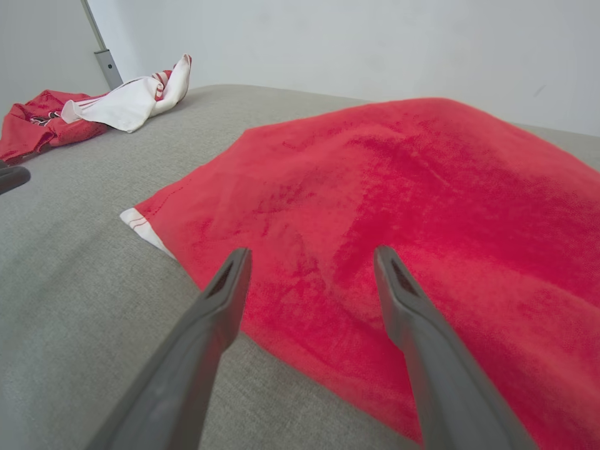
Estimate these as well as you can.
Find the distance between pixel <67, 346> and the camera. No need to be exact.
about 0.18 meters
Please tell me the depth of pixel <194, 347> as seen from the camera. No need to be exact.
about 0.07 meters
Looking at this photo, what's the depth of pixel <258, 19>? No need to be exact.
about 0.71 meters
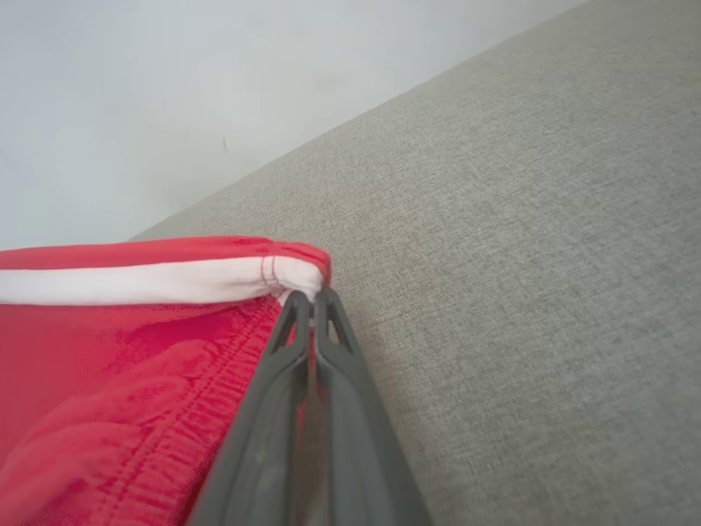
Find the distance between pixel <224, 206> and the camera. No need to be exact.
about 0.28 meters
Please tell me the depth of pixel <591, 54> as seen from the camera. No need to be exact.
about 0.23 meters
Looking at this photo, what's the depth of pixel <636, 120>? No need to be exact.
about 0.16 meters
